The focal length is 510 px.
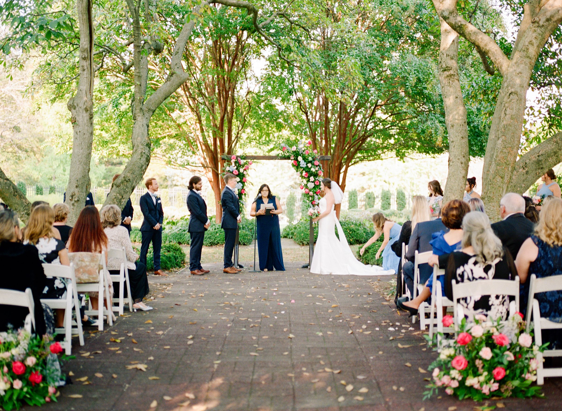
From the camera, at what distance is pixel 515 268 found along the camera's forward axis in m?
4.36

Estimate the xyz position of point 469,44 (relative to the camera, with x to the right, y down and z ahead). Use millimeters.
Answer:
(4466, -3806, 12008)

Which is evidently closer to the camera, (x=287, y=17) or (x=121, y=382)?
(x=121, y=382)

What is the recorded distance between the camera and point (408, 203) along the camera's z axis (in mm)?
31766

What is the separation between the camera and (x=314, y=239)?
16469mm

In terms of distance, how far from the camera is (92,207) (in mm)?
5906

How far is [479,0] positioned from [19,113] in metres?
26.8

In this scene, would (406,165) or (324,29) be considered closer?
(324,29)

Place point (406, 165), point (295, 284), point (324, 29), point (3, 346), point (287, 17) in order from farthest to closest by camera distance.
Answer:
point (406, 165) → point (324, 29) → point (287, 17) → point (295, 284) → point (3, 346)

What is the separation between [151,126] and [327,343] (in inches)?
641

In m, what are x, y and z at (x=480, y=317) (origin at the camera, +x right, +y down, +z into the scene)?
(1.56, 0.88, 3.97)

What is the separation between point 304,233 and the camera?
57.8ft

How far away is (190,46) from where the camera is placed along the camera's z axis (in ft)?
59.6

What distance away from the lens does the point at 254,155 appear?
1159 centimetres

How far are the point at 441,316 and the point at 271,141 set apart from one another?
675 inches

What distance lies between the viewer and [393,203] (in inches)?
1281

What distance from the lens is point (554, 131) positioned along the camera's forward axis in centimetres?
1104

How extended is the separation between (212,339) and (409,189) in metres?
30.1

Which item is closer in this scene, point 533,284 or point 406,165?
point 533,284

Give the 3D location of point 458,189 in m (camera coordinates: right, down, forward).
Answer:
(2.60, -0.23, 7.42)

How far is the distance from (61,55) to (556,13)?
37.1ft

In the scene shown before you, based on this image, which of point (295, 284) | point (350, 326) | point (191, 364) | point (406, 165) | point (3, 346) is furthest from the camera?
point (406, 165)

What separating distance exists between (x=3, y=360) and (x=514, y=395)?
12.3ft
